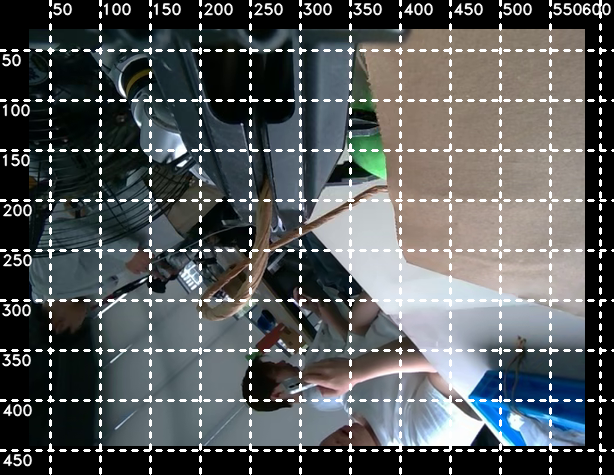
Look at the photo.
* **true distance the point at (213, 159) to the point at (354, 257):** 55.0 centimeters.
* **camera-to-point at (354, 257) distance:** 60.7 centimeters.
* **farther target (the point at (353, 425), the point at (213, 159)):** The point at (353, 425).
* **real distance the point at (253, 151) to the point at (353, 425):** 101.1 centimeters.
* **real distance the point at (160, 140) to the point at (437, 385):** 75.8 centimeters.
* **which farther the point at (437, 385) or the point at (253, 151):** The point at (437, 385).
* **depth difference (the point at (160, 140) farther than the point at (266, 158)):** 24.5 centimeters.
